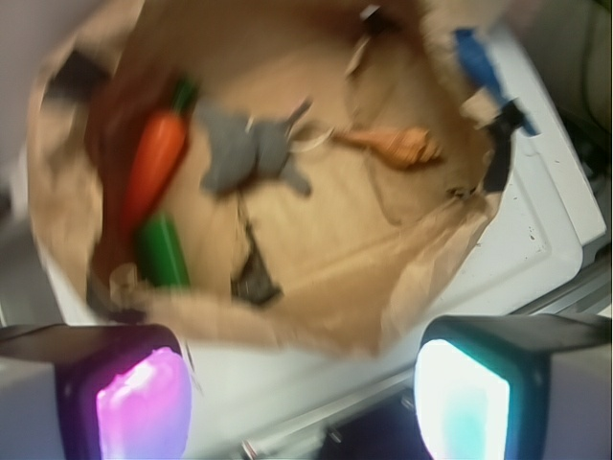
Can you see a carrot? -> yes
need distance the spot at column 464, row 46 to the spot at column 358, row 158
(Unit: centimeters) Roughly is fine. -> 11 cm
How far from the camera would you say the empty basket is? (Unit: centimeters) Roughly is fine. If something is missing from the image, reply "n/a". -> n/a
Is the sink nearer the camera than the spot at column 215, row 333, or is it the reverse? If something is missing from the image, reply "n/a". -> n/a
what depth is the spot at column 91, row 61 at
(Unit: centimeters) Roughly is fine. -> 18 cm
